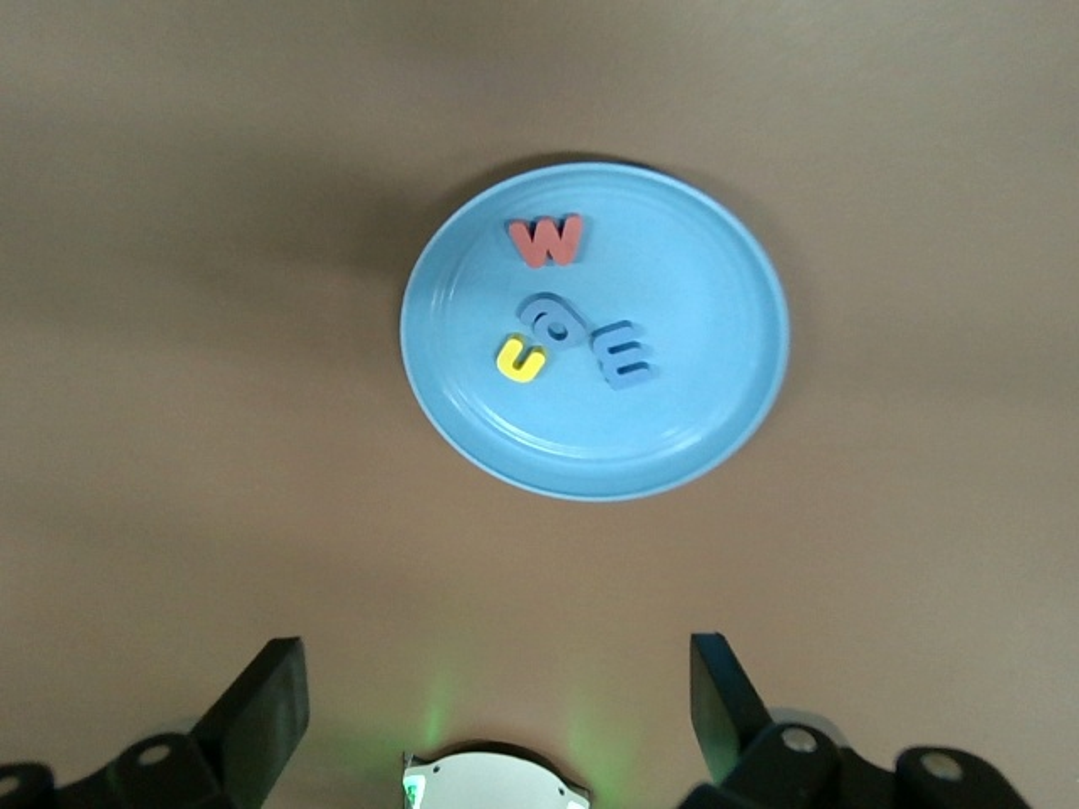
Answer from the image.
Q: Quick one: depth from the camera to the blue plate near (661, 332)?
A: The blue plate near (661, 332) sits about 0.349 m away.
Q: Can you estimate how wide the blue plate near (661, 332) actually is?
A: 0.194 m, roughly.
